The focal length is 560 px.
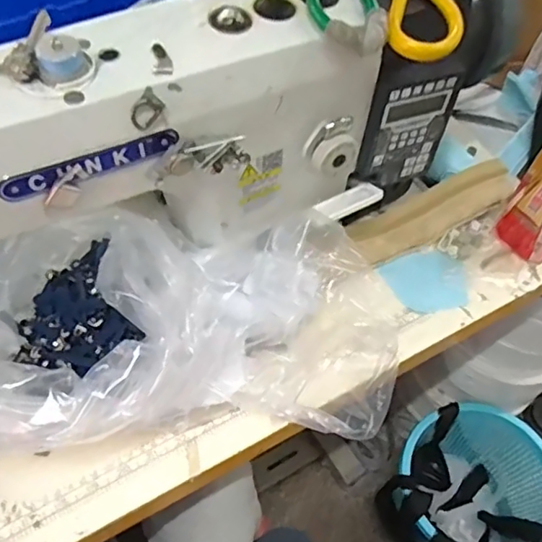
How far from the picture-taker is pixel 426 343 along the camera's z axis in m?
0.514

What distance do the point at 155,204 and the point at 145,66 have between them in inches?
8.72

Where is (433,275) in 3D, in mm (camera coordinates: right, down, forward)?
(161, 6, 553)

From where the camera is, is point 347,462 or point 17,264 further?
point 347,462

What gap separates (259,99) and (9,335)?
0.260 m

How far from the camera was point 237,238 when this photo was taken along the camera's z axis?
0.478m

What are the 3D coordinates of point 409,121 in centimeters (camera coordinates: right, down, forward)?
(11.7, -12.3, 48.7)

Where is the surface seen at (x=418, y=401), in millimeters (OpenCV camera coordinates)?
(277, 246, 1019)

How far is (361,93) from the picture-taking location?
0.455 metres

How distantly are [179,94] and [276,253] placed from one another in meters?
0.159

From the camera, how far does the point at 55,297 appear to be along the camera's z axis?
0.452 meters

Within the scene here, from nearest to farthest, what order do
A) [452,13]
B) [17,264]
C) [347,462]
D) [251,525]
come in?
[452,13] → [17,264] → [251,525] → [347,462]

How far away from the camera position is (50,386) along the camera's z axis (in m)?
0.378

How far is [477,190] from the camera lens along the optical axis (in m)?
0.586

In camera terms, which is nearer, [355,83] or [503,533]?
[355,83]

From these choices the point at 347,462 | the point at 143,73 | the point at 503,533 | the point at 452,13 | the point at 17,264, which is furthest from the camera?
the point at 347,462

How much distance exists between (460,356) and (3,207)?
73.2 centimetres

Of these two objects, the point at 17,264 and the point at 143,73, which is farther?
the point at 17,264

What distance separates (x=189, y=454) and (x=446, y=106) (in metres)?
0.362

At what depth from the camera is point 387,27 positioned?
40.1 cm

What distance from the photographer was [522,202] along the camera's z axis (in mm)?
540

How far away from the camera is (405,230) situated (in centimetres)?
57.8

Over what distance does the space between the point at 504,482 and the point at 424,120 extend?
0.754 metres
